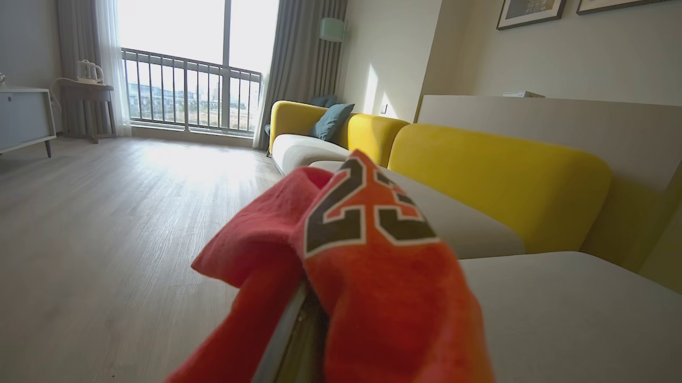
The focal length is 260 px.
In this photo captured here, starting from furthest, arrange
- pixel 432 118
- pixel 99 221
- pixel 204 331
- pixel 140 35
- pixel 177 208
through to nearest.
pixel 140 35, pixel 432 118, pixel 177 208, pixel 99 221, pixel 204 331

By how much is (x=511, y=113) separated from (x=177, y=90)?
11.149 ft

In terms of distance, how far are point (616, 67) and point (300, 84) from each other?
2.968 meters

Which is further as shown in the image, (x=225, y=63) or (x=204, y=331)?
(x=225, y=63)

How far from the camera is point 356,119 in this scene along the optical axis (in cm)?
220.9

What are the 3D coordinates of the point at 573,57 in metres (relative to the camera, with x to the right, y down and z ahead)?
(1.224, -0.698, 1.332)

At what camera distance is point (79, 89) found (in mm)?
2352

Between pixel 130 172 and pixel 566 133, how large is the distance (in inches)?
102.48

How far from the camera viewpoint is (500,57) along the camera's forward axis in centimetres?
171.3

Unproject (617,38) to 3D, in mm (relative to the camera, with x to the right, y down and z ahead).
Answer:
(1300, -712, 1155)

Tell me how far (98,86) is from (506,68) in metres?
3.470

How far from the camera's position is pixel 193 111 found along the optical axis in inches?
126.60

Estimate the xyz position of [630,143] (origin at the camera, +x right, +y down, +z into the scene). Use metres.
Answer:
(1.004, -0.163, 0.867)

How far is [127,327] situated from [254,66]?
10.744 feet

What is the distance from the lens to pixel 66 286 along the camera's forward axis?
81.1 cm

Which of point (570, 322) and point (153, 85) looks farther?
point (153, 85)

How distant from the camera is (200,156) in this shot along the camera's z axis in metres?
2.620

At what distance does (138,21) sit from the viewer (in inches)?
107.22

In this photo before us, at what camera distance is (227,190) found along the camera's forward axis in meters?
1.831

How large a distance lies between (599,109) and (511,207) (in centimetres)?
50.7

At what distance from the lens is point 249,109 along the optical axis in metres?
3.475

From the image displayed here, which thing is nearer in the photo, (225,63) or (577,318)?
(577,318)

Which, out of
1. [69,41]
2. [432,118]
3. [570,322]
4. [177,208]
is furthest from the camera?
[69,41]
